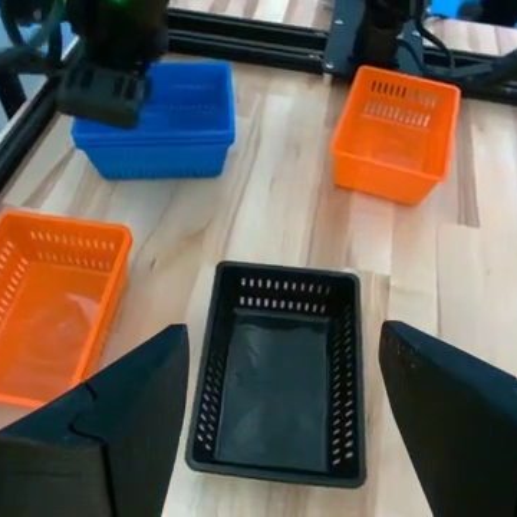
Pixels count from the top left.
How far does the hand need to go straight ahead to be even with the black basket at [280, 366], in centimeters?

23.0 centimeters

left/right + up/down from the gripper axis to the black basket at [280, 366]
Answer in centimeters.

right by 2.1 centimeters; down by 15.3 centimeters

